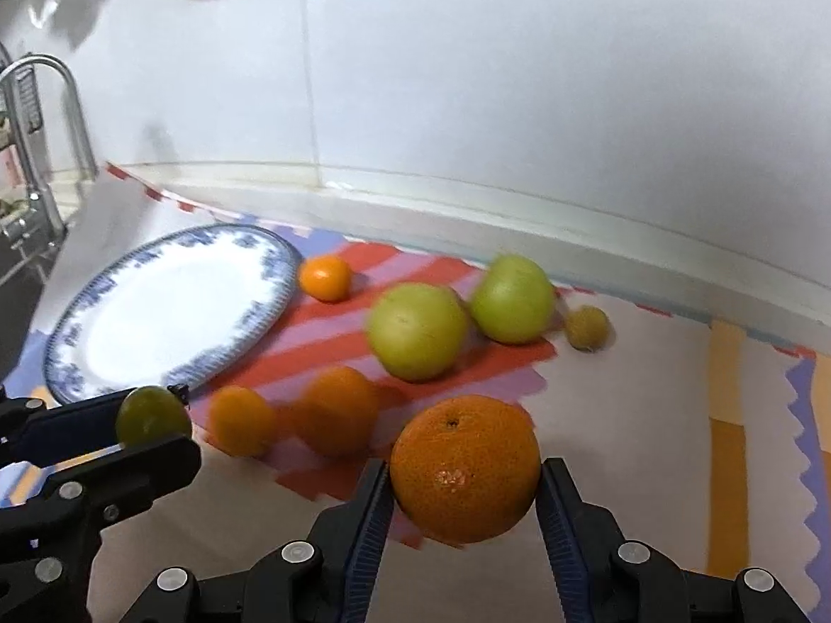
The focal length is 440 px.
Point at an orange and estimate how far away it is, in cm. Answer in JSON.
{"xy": [464, 464], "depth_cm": 10.5}
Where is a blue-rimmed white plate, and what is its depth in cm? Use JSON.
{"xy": [183, 304], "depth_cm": 27.7}
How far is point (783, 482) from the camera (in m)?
0.18
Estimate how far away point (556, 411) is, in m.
0.22
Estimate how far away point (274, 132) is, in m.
0.30
